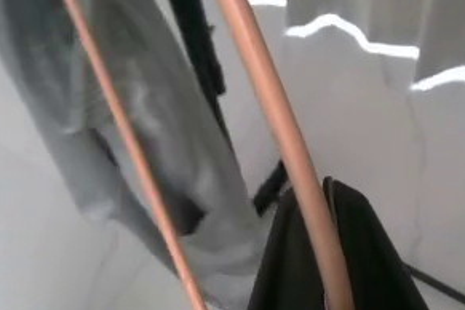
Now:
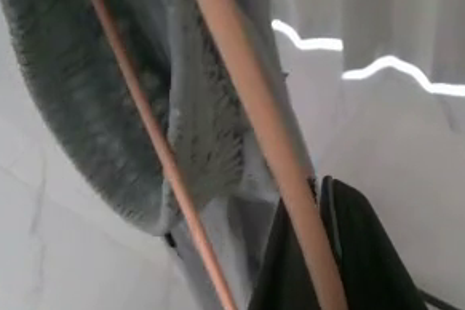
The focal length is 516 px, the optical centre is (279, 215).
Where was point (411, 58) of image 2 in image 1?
[351, 18]
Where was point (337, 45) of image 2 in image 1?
[281, 1]
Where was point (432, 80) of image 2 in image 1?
[369, 40]
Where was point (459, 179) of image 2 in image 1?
[390, 134]
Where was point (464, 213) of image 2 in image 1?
[392, 165]
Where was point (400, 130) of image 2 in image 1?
[339, 86]
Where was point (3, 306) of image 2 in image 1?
out of view
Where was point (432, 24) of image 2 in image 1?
out of view
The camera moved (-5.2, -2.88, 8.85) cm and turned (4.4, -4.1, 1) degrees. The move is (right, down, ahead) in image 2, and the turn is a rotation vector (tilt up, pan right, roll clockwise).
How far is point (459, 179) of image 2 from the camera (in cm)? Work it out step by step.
Same point in image 1: (390, 134)
Lens distortion: small
With the camera's turn undone = (390, 134) rotated by (-4.4, 4.1, -1) degrees = (427, 171)
Disparity in x = 427 - 459 = -32 px
Pixels from centre = 427 - 279 = 148 px
Depth = (focal length × move right - pixels from centre × move ahead) / disparity = (516 × (-5.2) - 148 × 8.85) / (-32) = (-2683.2 - 1309.8) / (-32) = -3993 / (-32) = 124.8 cm
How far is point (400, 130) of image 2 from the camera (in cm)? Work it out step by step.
Same point in image 1: (339, 86)
Lens distortion: small
With the camera's turn undone = (339, 86) rotated by (-4.4, 4.1, -1) degrees = (374, 125)
Disparity in x = 374 - 400 = -26 px
Pixels from centre = 374 - 279 = 95 px
Depth = (focal length × move right - pixels from centre × move ahead) / disparity = (516 × (-5.2) - 95 × 8.85) / (-26) = (-2683.2 - 840.75) / (-26) = -3523.95 / (-26) = 135.5 cm
